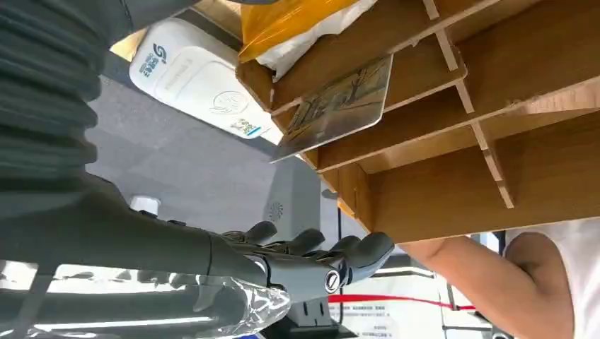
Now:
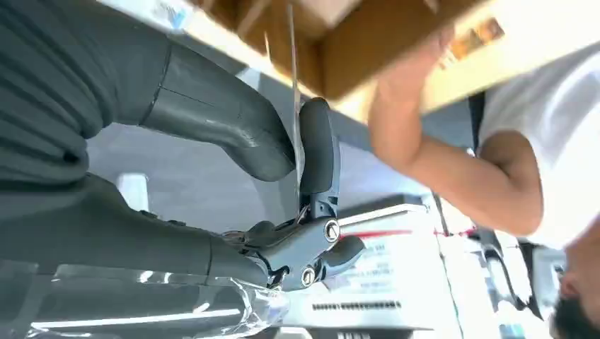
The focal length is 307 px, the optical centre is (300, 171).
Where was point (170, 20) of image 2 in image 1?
[248, 132]
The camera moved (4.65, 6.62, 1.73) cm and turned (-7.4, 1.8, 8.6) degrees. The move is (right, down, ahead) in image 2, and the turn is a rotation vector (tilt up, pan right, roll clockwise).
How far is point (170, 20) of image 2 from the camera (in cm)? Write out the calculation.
In image 1: (248, 132)
Lens distortion: small
Without the rotation = (248, 132) rotated by (7.4, -1.8, -8.6) degrees = (228, 100)
Disparity in y = 100 - 20 = 80 px
Pixels from centre = 100 - 171 = -71 px
Depth = (focal length · move down - pixels from centre · move ahead) / disparity = (307 · 6.62 - (-71) · 1.73) / 80 = (2032.34 - (-122.83)) / 80 = 2155.17 / 80 = 26.9 cm
